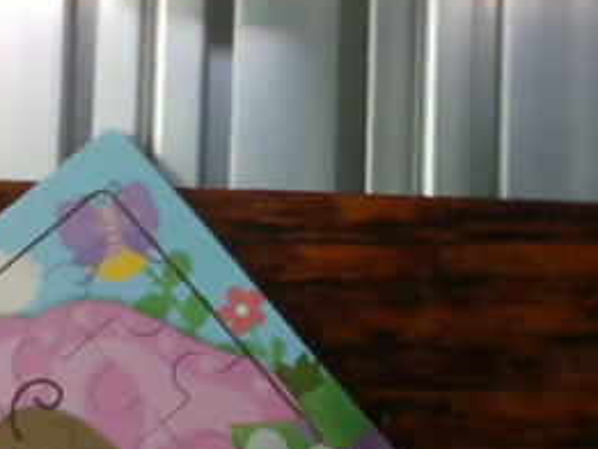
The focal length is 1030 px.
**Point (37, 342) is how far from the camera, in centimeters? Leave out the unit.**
28.9

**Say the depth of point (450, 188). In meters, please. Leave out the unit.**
0.303

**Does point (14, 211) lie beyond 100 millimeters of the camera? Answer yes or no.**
Yes.

